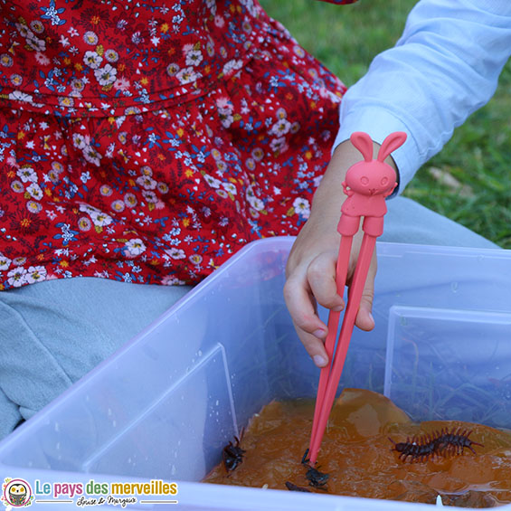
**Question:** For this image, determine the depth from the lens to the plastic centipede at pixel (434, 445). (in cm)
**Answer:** 77.8 cm

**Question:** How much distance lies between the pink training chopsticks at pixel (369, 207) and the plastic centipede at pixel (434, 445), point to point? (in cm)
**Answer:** 17.9 cm

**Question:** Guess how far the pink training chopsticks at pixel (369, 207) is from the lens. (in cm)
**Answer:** 68.6 cm

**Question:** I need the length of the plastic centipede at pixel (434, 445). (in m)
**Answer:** 0.056 m

